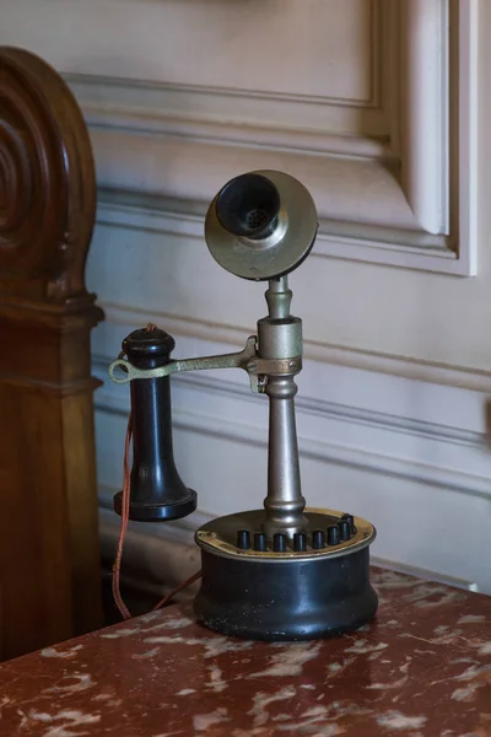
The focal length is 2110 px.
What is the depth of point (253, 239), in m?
1.44
